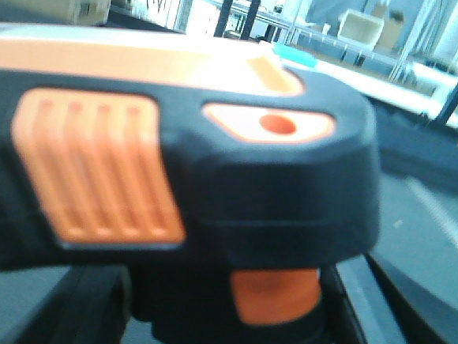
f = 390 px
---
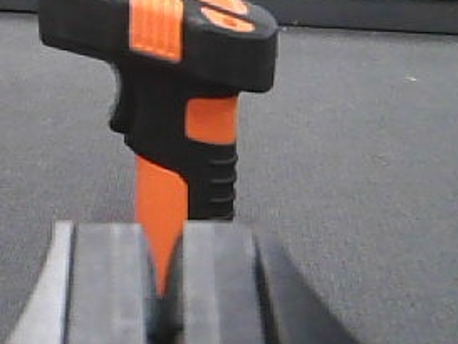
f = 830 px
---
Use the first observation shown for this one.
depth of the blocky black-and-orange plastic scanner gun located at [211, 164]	54 mm
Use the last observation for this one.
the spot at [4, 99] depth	682 mm
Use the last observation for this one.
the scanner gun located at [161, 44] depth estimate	312 mm
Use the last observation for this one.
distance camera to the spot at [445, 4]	939 mm
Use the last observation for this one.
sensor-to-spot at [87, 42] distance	311 mm
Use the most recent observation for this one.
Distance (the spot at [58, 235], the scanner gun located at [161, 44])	213 mm
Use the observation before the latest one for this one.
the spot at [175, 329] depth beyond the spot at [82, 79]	26 mm
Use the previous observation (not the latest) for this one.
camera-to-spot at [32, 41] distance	73 mm
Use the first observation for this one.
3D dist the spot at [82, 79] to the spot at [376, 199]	52 mm
